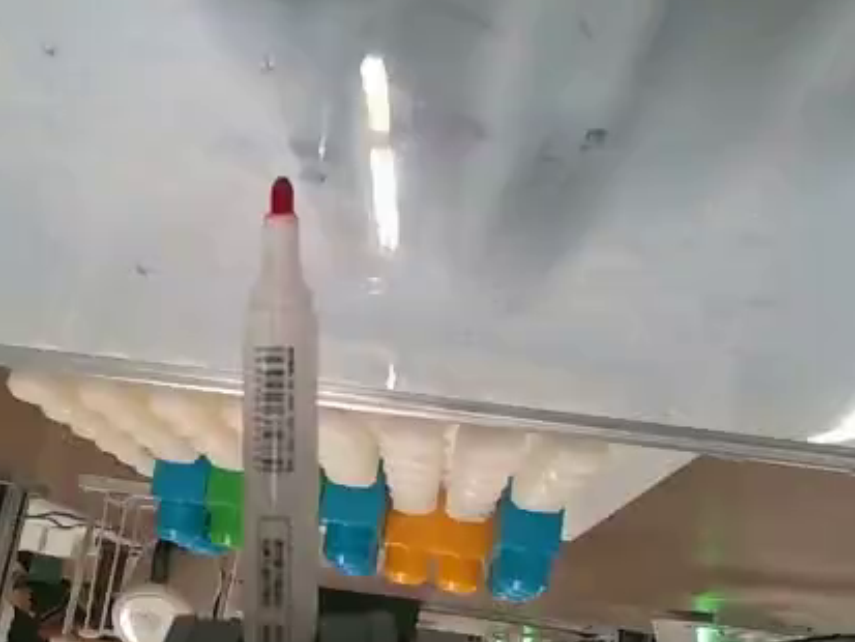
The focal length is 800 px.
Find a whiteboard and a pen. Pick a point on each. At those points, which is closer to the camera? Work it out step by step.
Whiteboard: pixel (597, 146), depth: about 14.5 cm
Pen: pixel (268, 498), depth: about 12.5 cm
Comparison: 12.5 < 14.5
Answer: pen
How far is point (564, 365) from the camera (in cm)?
24.3
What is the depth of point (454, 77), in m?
0.134
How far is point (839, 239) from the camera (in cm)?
16.0
